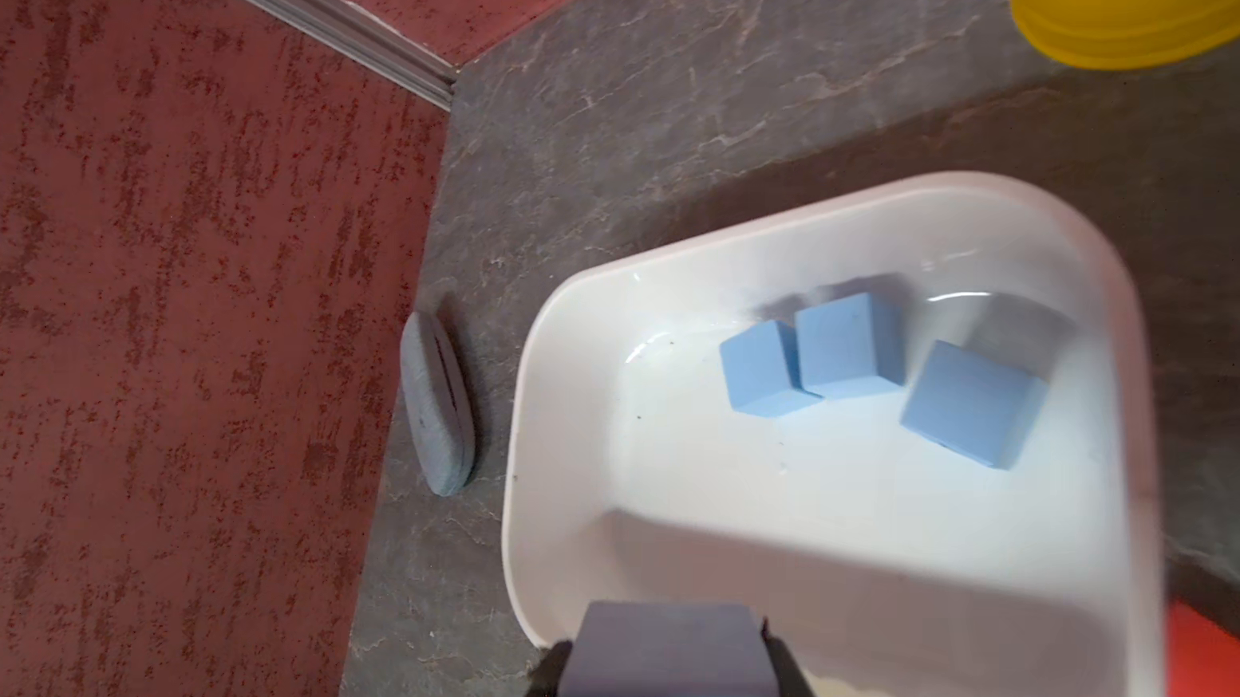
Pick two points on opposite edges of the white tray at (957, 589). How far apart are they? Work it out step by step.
Actual span: about 24.3 cm
Edge pixels: (503, 525), (1158, 510)
Span in pixels = sqrt((1158 - 503)^2 + (525 - 510)^2) = 655 px
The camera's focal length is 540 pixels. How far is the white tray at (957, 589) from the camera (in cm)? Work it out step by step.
Distance = focal length * actual span / span in pixels = 540 * 24.3 / 655 = 20.0 cm
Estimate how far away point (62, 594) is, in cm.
44.3
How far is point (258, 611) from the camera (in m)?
0.54
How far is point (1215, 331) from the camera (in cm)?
15.7
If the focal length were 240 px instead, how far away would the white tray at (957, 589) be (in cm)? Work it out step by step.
Distance = focal length * actual span / span in pixels = 240 * 24.3 / 655 = 8.9 cm
